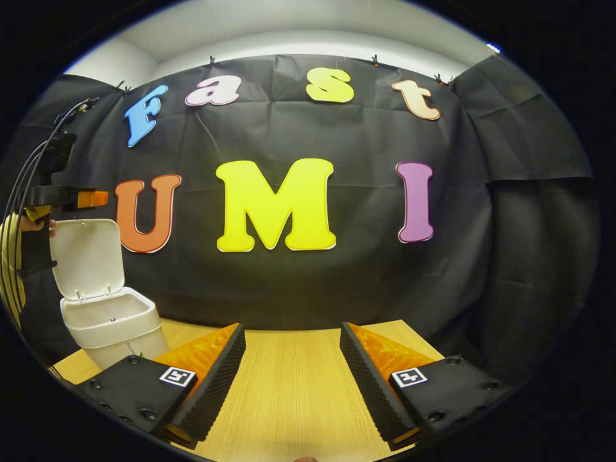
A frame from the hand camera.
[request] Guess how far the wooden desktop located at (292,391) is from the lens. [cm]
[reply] I'd say 35.6 cm.
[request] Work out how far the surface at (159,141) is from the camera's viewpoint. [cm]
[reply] About 60.7 cm from the camera.
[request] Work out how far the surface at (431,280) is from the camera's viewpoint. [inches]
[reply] Around 26.2 in.
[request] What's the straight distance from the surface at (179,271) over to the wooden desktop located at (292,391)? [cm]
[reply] About 55.9 cm apart.
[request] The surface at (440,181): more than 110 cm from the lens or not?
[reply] No.
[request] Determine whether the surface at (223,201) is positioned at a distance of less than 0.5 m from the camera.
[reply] No.
